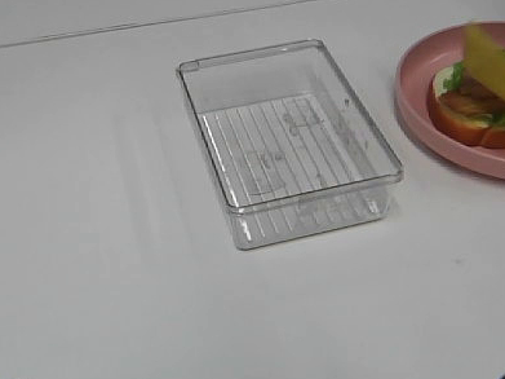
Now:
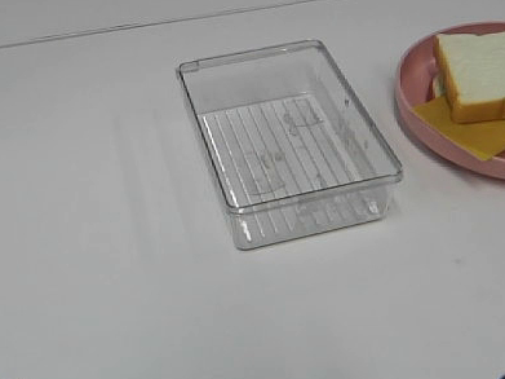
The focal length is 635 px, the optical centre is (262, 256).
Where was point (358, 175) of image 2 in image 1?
[358, 174]
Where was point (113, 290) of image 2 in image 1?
[112, 290]
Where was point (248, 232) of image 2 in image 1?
[248, 232]
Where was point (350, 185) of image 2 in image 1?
[350, 185]
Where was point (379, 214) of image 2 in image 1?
[379, 213]
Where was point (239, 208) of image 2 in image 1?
[239, 208]
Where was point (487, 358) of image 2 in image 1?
[488, 359]
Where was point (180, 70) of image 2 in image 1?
[180, 70]
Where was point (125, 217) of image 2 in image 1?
[125, 217]
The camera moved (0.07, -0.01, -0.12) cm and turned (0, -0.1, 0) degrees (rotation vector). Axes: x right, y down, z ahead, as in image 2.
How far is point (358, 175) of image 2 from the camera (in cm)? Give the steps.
In image 1: (358, 174)
Lens distortion: small
Corrected for the turn = (358, 174) rotated by (0, 0.1, 0) degrees = (359, 174)
Disparity in x = 359 - 358 = 1 px, too small to triangulate
Estimated depth ≈ 52.9 cm
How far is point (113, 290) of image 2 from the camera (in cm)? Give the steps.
In image 1: (112, 290)
Lens distortion: small
Corrected for the turn = (112, 290) rotated by (0, 0.1, 0) degrees = (113, 290)
Disparity in x = 113 - 113 = 0 px, too small to triangulate
Estimated depth ≈ 45.2 cm
